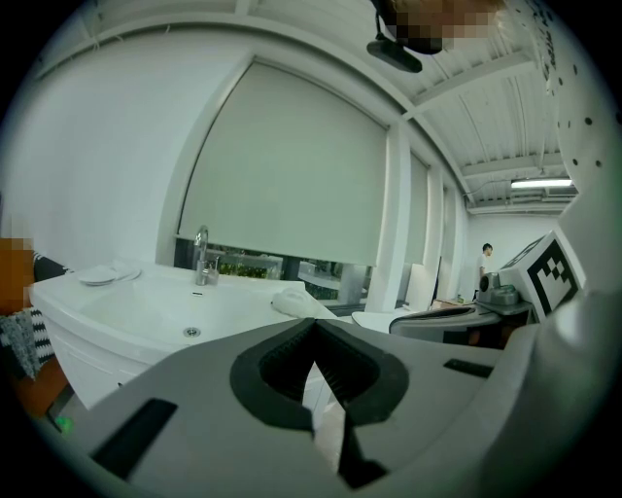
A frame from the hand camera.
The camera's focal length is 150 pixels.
the surface at (230, 201) range from camera - 0.77 meters
larger camera distance the surface at (392, 169) or the surface at (410, 232) - The surface at (410, 232)
the surface at (379, 268) observed depth - 1.27 meters
the surface at (442, 289) depth value - 1.99 meters
distance camera to the surface at (227, 269) - 1.34 meters
the surface at (360, 292) camera distance - 1.61 meters
